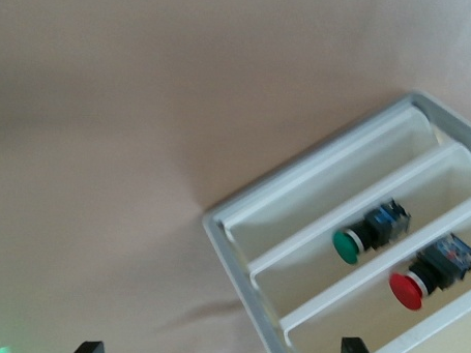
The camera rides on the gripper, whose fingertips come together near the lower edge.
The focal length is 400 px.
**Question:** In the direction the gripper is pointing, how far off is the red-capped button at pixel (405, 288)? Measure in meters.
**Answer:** 0.200 m

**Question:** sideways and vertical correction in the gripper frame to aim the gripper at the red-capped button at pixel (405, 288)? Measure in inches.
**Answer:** 6.0 in to the right; 1.5 in down

